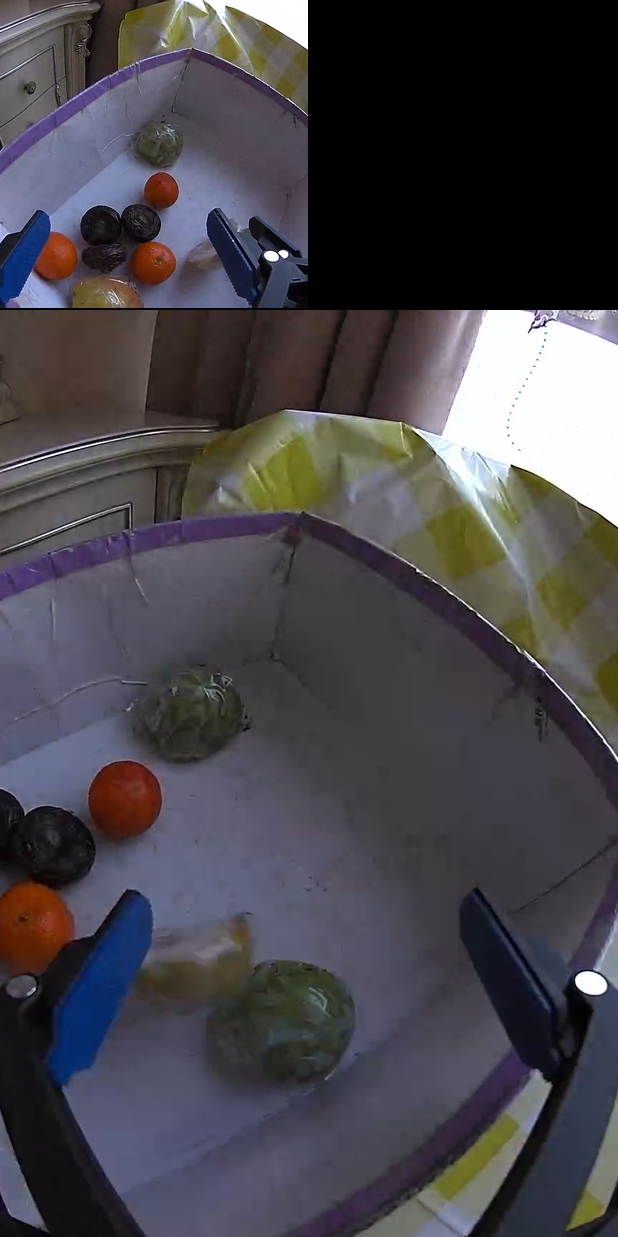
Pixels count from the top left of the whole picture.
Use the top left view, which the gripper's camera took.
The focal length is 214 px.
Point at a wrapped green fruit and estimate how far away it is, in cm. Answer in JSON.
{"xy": [158, 143], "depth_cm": 25.6}
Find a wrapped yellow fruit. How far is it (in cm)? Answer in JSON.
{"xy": [106, 305], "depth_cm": 13.2}
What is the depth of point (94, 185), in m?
0.247
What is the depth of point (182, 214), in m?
0.237
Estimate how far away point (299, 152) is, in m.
0.230
